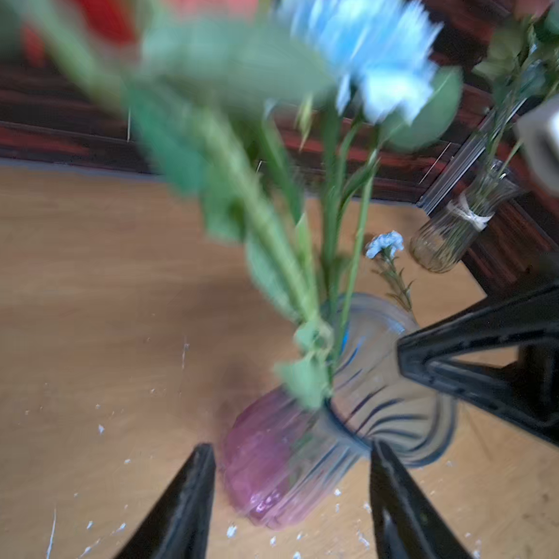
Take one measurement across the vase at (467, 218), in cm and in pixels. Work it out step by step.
True size ~ 8.3 cm
Edge pixels: (448, 202), (481, 231)
Size in the image = sqrt((481 - 448)**2 + (231 - 202)**2) = 44 px
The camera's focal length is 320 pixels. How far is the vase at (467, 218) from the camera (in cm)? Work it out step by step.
Depth = focal length * true size / size in the image = 320 * 8.3 / 44 = 60.4 cm
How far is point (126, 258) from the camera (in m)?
0.42
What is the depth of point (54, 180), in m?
0.46
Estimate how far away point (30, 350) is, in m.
0.32
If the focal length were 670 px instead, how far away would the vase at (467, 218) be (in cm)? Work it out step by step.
Depth = focal length * true size / size in the image = 670 * 8.3 / 44 = 126.4 cm
